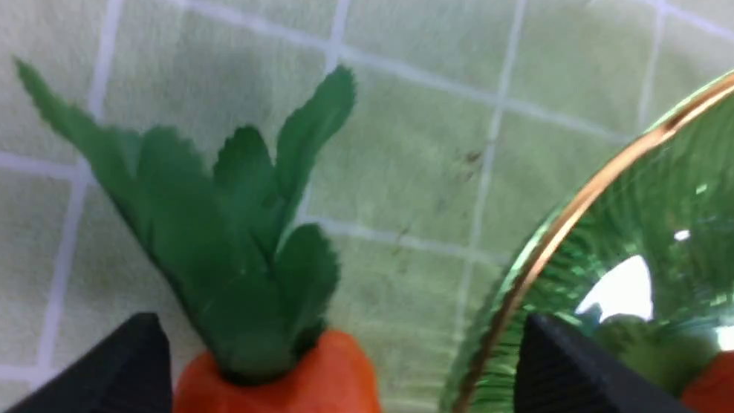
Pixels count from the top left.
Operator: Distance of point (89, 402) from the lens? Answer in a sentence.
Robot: I'd estimate 3.3 inches.
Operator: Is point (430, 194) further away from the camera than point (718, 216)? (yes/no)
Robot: no
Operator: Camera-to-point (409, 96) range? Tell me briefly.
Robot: Looks like 6.5 inches.
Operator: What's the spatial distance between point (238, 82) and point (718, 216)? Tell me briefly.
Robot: Best guess: 5.5 inches.
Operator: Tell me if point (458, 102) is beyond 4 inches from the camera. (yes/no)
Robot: yes
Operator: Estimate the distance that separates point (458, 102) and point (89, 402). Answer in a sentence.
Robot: The distance is about 4.6 inches.
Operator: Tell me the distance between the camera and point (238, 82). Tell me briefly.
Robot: About 5.8 inches from the camera.
